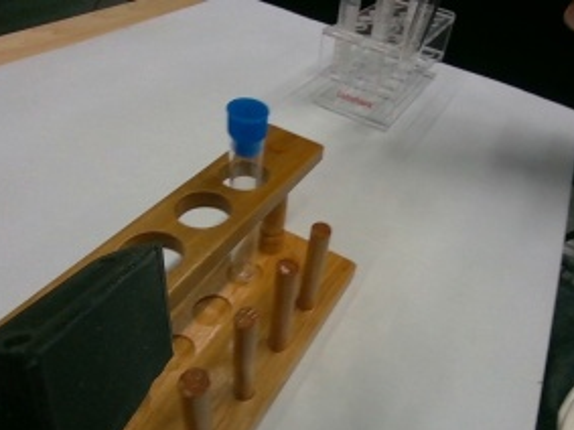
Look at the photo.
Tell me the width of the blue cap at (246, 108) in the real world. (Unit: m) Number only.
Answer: 0.014
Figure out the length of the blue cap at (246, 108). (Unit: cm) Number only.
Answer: 2.2
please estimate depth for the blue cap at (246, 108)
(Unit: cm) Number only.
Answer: 17.0
